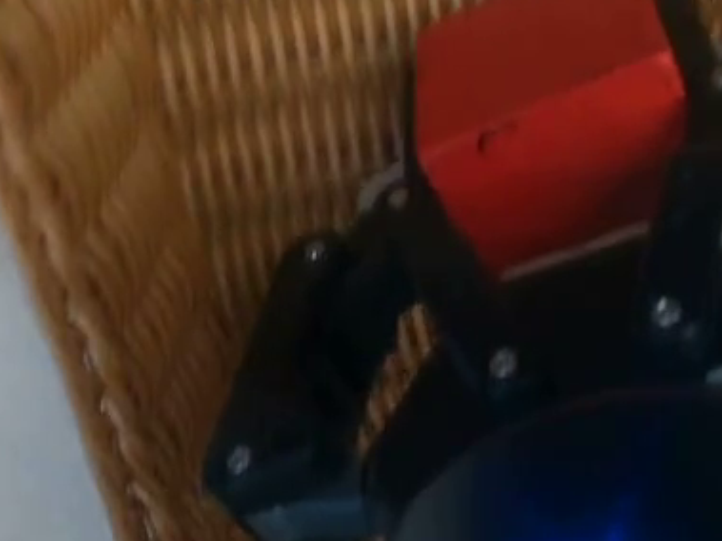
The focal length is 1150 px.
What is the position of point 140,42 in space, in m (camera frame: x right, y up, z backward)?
(-0.050, 0.052, -0.265)

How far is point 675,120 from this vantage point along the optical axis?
180 millimetres

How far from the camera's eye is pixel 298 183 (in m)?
0.286

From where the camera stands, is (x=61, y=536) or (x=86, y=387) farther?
(x=61, y=536)

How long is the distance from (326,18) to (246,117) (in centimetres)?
3.1

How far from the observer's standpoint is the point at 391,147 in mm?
282

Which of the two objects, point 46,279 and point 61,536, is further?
point 61,536

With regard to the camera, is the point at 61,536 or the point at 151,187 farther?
the point at 61,536

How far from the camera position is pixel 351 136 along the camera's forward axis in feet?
0.923

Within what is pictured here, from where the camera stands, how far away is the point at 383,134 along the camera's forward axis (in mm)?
281

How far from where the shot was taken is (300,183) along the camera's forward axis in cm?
28.6

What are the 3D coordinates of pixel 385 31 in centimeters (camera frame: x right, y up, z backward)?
(0.6, 5.6, -27.1)

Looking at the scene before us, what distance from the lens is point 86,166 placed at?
0.242 meters

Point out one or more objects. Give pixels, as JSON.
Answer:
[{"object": "cube", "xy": [540, 111]}]

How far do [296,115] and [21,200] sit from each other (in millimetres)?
75

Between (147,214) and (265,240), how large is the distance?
1.46 inches

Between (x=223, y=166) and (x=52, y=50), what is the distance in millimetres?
61

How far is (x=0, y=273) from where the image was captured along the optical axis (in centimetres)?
31.1
